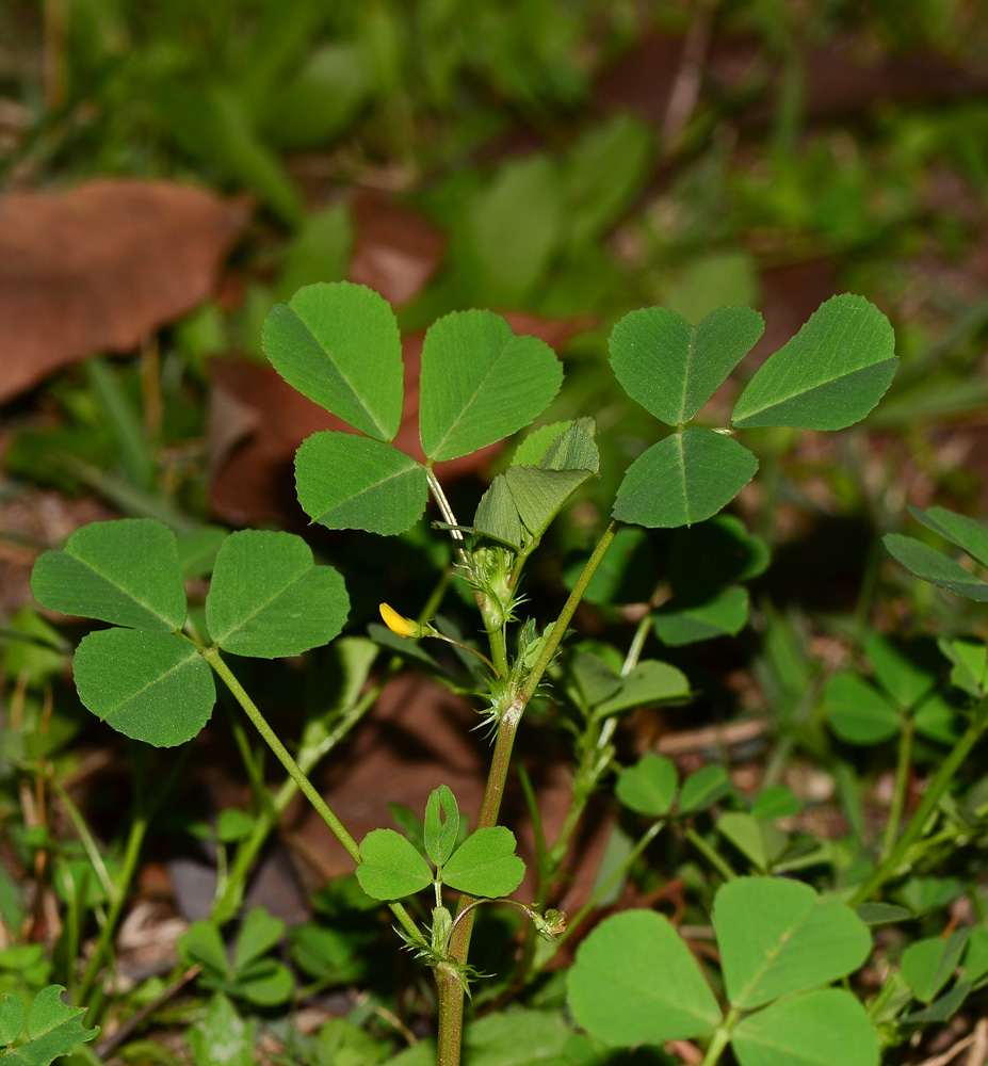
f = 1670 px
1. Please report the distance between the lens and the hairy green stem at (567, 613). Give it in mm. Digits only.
154
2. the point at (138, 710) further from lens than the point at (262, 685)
No
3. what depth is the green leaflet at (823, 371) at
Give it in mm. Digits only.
164
